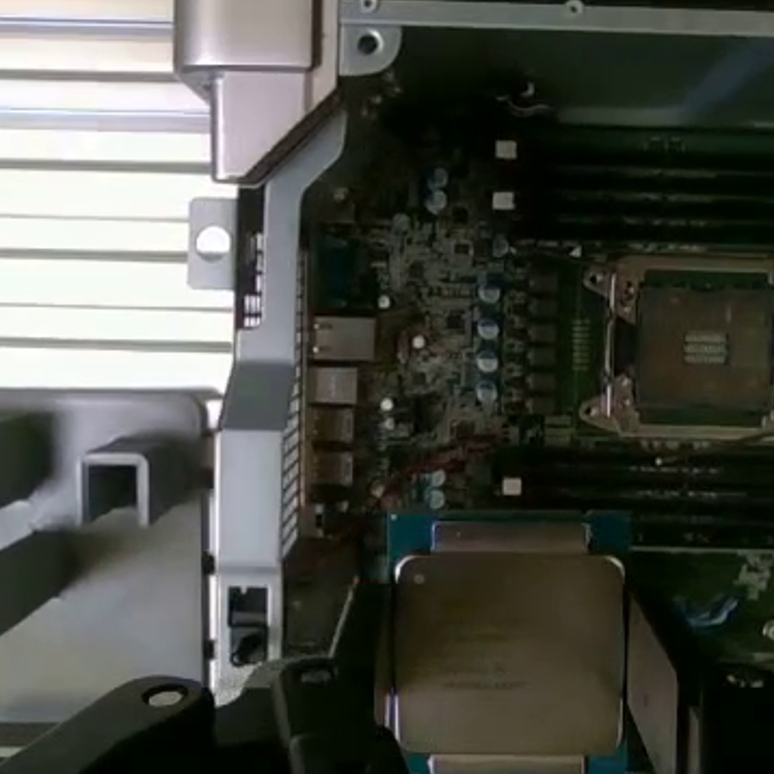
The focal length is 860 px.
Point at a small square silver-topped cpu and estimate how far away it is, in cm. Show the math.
Pixel: (509, 638)
Endpoints: (509, 554), (509, 755)
Apparent span = 755 − 554 = 201 px
Physical span ≈ 3.8 cm
Depth = focal length × physical span ÷ apparent span = 860 × 3.8 ÷ 201 = 16.3 cm
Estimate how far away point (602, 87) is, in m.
0.304
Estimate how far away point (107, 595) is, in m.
0.383
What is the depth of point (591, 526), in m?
0.163
